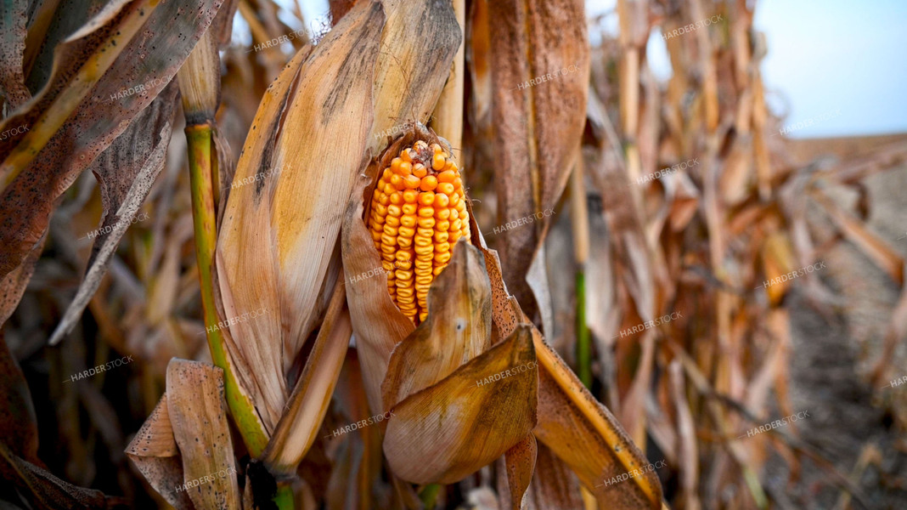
Report the depth value at the green stem located at [208, 295]. I need it in centimeters.
Around 28.4 centimeters

